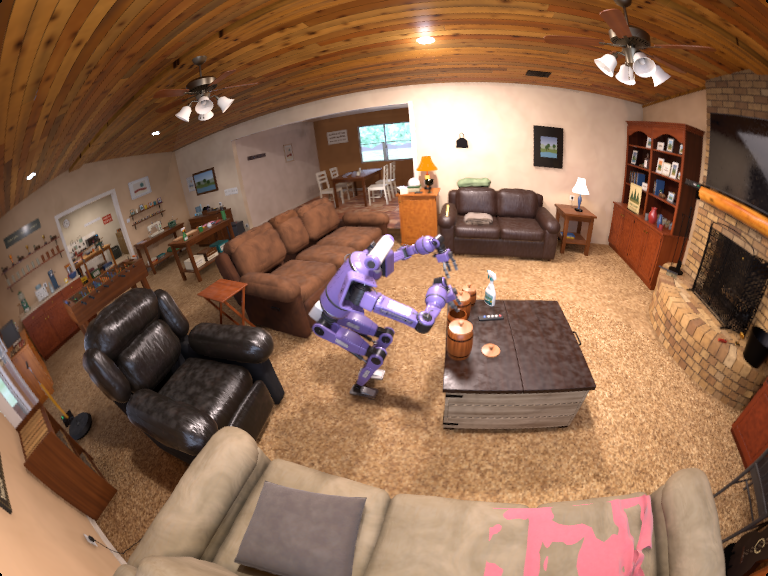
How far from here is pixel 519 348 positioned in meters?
1.687

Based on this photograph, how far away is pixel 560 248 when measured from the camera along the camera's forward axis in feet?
12.727

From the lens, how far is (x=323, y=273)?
2938mm

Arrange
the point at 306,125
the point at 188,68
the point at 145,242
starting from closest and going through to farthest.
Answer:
the point at 188,68
the point at 145,242
the point at 306,125

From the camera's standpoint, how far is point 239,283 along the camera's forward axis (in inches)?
100.05

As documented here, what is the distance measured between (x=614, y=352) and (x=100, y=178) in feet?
28.831

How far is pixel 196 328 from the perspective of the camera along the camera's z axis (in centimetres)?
182.7

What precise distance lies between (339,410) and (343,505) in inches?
44.01

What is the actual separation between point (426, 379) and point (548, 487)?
123.0cm

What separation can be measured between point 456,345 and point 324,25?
9.276 ft

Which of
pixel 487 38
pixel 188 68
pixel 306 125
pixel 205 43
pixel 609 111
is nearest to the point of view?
pixel 205 43

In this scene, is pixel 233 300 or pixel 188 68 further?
pixel 233 300

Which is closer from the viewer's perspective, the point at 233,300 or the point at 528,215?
the point at 233,300

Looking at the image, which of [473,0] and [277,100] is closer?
[473,0]

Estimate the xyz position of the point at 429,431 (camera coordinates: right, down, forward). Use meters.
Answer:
(0.304, 0.958, 1.745)

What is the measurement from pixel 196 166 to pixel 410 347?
6.648 meters

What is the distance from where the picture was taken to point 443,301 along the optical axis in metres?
1.564

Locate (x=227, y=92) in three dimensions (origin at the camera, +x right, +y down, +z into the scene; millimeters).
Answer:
(-2152, -2688, 2911)

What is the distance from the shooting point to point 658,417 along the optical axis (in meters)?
1.326

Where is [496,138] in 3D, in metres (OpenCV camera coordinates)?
(1.756, -2.333, 3.848)

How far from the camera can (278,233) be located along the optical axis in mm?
3303

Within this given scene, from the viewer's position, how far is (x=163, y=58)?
1370mm

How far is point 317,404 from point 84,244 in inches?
430.18
